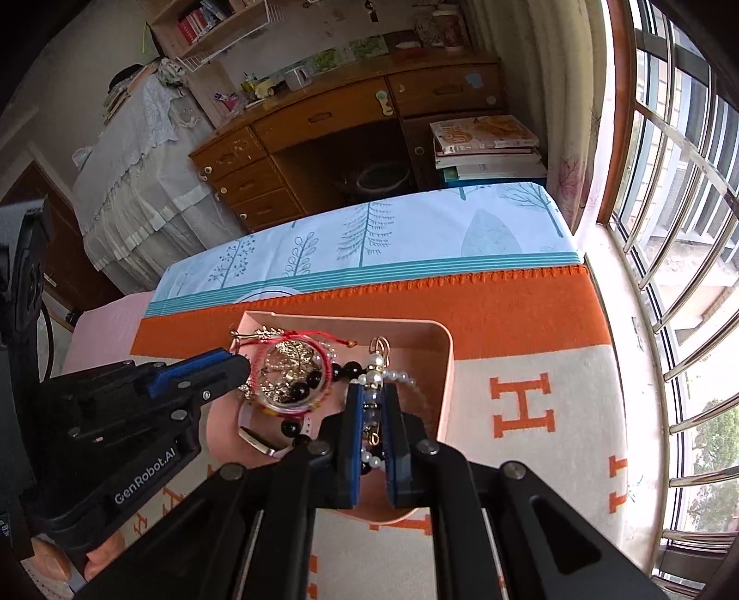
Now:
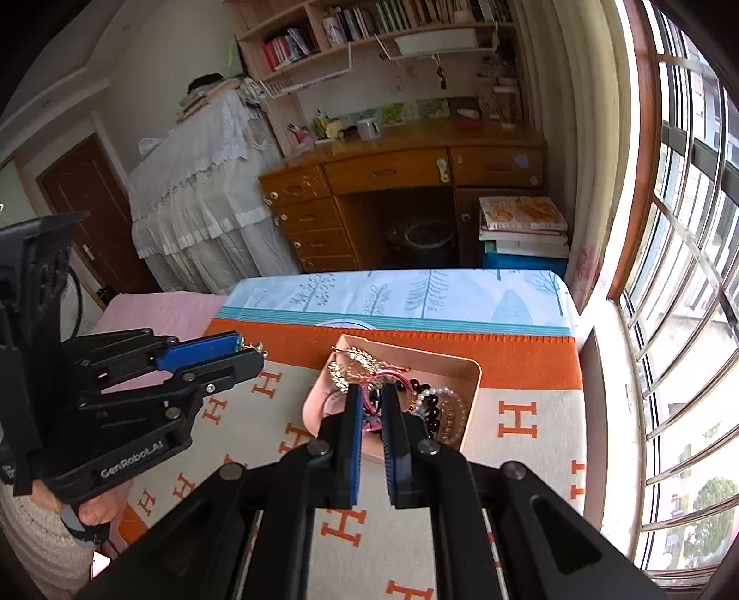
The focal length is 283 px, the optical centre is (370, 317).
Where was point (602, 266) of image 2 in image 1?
[591, 179]
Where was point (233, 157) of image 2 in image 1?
[161, 141]
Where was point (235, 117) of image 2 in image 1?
[157, 101]
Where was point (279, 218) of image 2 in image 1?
[219, 192]
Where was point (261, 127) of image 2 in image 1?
[186, 104]
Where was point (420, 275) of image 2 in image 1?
[356, 212]
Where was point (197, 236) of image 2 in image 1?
[142, 233]
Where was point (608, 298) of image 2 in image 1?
[597, 221]
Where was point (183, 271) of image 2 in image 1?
[139, 272]
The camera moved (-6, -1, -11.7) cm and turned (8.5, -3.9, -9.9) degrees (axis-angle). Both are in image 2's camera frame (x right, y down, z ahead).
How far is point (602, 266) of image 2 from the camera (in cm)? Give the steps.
In image 1: (591, 179)
Lens distortion: too large to triangulate
Estimated depth: about 45.5 cm
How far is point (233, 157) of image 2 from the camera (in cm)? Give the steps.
In image 1: (161, 141)
Lens distortion: too large to triangulate
Estimated depth: about 108.7 cm
